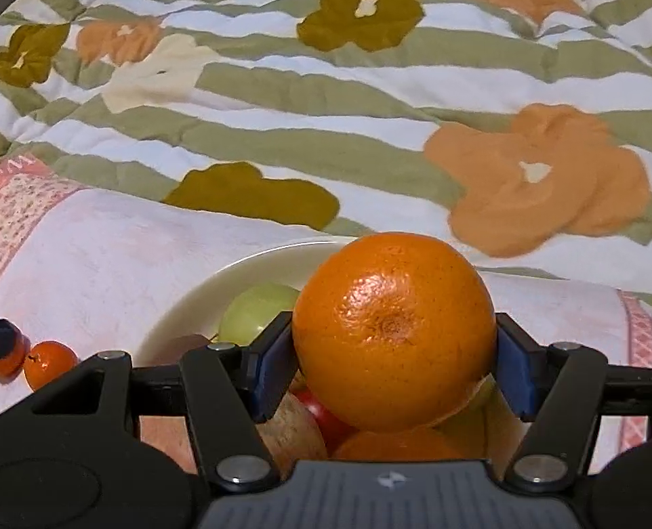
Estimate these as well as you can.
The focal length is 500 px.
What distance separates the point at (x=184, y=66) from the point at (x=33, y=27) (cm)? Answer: 57.7
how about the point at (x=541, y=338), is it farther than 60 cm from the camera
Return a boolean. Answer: false
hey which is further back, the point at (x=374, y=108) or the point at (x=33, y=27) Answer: point at (x=33, y=27)
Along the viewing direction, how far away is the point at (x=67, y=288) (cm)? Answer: 33.4
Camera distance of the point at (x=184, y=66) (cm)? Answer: 85.2
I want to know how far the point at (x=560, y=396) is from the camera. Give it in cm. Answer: 7.4
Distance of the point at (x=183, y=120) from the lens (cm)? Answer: 78.4
